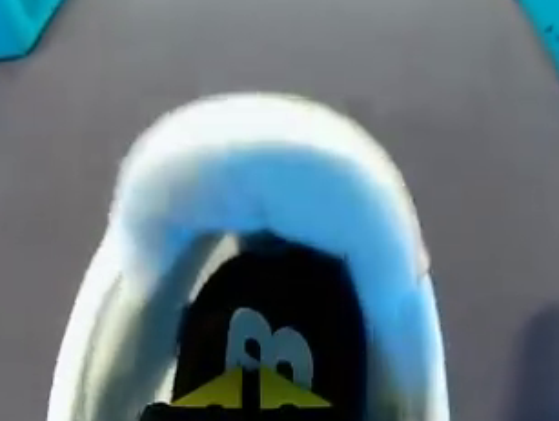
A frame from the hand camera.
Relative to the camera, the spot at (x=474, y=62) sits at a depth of 9 inches.
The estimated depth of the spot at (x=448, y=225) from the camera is 7 inches.
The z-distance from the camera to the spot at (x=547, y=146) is 8 inches.
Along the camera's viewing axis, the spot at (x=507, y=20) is 10 inches out.
